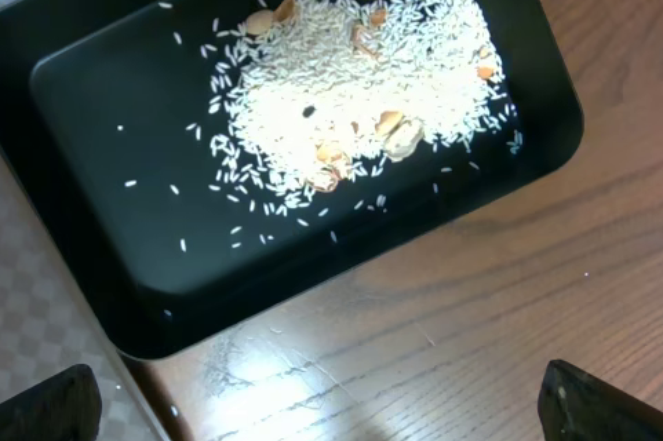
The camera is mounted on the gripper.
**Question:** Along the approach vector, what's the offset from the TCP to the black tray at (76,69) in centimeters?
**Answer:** 19.6

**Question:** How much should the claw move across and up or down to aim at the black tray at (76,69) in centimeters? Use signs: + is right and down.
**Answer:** -13.3, -5.4

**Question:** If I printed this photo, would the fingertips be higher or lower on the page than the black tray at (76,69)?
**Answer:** lower

